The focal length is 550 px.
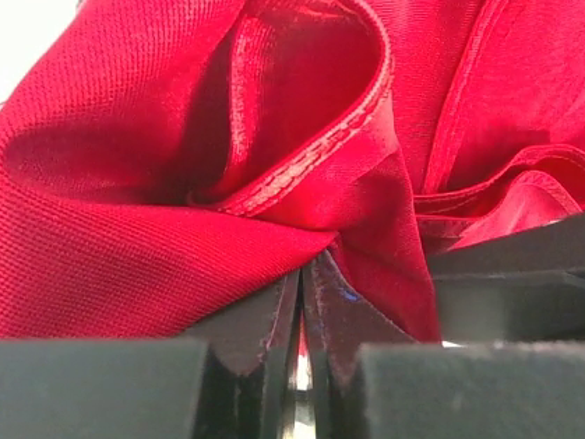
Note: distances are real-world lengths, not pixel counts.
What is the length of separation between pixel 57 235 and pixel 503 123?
0.144 meters

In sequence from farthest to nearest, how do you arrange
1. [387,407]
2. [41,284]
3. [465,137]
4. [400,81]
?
[465,137]
[400,81]
[41,284]
[387,407]

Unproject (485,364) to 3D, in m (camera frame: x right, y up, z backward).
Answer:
(0.011, -0.008, -0.032)

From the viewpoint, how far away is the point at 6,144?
7.6cm

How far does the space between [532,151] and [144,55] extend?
0.505 ft

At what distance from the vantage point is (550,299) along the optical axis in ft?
0.445

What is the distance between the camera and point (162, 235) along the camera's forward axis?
0.283 feet

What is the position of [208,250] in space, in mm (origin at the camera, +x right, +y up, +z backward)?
(-14, -5, -91)

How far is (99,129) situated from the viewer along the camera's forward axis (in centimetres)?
8.3

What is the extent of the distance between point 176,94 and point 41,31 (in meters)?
0.022

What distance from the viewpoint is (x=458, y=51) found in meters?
0.137

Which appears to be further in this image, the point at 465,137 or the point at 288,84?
the point at 465,137

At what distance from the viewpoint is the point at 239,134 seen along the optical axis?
3.95 inches

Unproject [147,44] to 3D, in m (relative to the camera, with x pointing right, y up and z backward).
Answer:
(-0.021, 0.026, -0.079)

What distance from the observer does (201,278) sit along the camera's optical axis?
0.090 metres

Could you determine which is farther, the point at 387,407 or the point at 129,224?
the point at 129,224

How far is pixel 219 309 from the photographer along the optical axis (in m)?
0.094

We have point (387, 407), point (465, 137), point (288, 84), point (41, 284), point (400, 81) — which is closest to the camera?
point (387, 407)

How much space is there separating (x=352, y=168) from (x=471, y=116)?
62mm

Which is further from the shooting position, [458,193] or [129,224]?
[458,193]

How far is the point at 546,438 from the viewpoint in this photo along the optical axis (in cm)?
3.0
